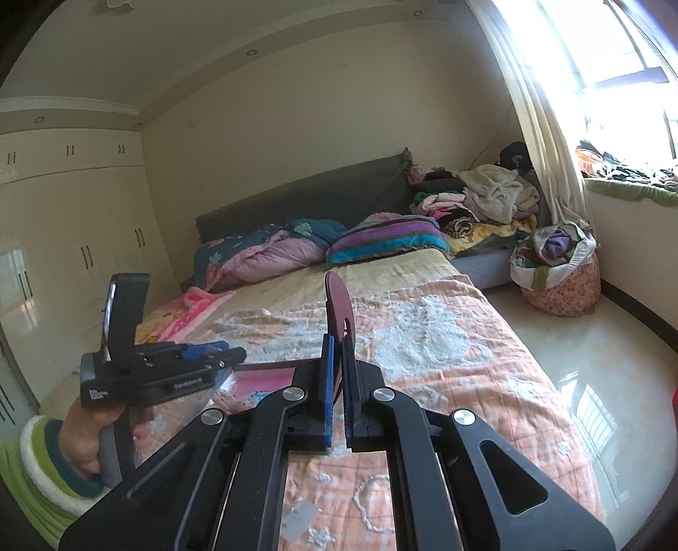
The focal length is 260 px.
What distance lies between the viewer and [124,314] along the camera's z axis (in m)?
0.145

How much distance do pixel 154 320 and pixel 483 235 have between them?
7.060 feet

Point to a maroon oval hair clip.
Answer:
(337,307)

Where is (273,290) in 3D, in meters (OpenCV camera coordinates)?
(-0.322, 0.065, 1.306)

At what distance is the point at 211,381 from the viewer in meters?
0.192

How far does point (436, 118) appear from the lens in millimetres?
1911

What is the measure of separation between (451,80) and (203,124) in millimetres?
2606

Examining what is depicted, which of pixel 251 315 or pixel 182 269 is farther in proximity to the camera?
pixel 182 269

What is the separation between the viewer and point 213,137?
2.290 meters

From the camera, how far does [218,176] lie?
2.411m

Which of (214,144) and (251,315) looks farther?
(214,144)

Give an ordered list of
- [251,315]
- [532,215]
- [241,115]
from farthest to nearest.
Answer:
[241,115]
[532,215]
[251,315]

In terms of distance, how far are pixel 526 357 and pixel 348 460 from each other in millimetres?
361

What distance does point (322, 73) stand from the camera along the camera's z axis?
1972mm

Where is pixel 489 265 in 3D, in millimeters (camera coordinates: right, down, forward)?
(972, -78, 1455)

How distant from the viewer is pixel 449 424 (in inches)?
2.58

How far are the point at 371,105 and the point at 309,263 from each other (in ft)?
5.392

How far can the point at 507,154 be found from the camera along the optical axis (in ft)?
5.040
